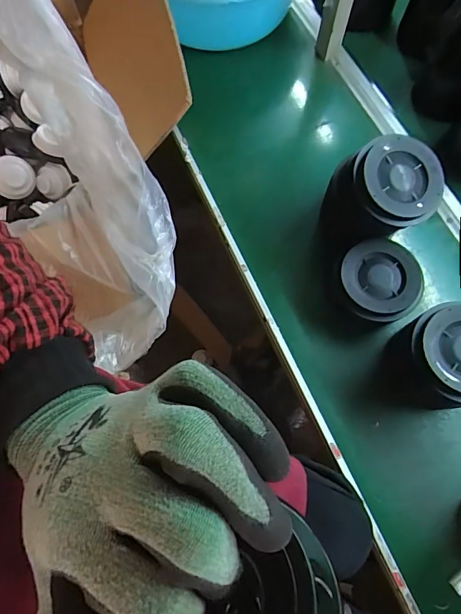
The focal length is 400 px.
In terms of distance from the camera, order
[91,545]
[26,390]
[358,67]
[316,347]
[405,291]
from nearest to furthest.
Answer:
[91,545]
[26,390]
[405,291]
[316,347]
[358,67]

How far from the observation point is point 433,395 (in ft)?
1.750

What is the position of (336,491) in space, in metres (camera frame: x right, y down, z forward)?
(0.129, 0.225, 0.492)

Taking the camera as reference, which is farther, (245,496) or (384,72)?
(384,72)

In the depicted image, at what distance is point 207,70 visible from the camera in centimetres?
80.2

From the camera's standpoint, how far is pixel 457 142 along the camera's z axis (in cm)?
66.0

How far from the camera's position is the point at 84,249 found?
0.659 m

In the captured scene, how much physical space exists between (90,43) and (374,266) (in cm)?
71.0

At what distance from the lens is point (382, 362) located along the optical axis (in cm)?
57.3

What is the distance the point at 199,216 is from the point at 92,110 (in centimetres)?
90.5

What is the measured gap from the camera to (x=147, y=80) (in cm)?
81.0

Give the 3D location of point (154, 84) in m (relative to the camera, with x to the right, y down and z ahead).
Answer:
(-0.154, -0.449, 0.813)

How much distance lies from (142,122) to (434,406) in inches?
30.87

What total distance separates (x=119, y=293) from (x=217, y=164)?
296mm

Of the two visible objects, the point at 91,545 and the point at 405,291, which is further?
the point at 405,291

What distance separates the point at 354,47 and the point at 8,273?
737mm

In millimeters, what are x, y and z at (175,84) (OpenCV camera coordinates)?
(-107, -436, 788)

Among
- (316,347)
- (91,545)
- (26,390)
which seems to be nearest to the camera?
(91,545)

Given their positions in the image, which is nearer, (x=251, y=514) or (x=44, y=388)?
(x=251, y=514)

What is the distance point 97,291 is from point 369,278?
0.420m

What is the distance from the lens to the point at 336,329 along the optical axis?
613mm

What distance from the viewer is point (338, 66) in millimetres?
721

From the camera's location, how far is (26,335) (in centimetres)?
23.9
